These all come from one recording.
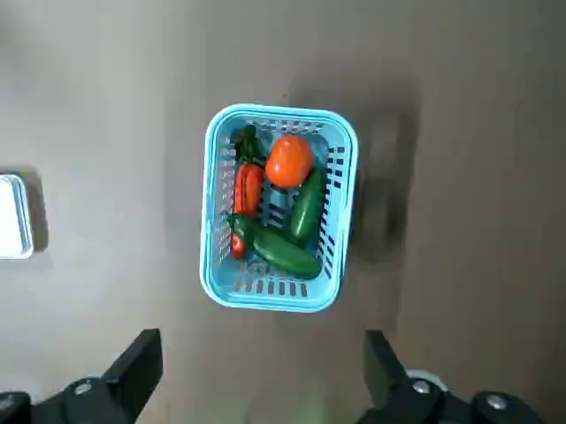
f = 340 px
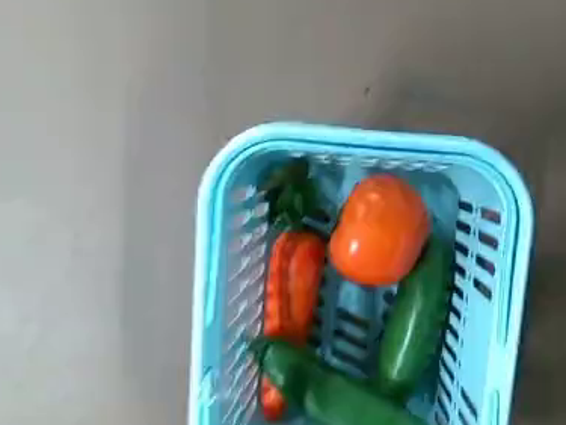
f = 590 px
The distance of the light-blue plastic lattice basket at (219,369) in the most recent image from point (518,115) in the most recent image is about 31 cm.
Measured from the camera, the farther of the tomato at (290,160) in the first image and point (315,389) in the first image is point (315,389) in the first image.
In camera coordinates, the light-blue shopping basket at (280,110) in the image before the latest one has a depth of 44 cm.
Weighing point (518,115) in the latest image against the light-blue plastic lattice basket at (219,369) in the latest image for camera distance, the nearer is the light-blue plastic lattice basket at (219,369) in the latest image.
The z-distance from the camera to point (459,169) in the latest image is 39 cm.
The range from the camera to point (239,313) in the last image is 42 cm.
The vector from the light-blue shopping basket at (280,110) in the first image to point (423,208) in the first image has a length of 33 cm.
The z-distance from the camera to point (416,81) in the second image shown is 48 cm.
